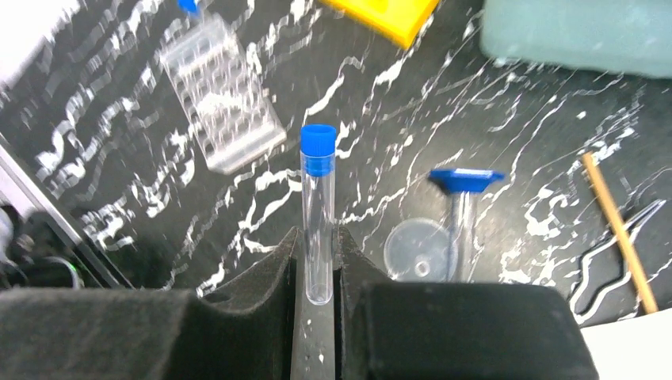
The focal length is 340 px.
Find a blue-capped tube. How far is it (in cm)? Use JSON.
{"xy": [318, 134], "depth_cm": 12.0}
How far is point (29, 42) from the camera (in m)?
0.433
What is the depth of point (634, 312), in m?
0.270
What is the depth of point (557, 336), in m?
0.031
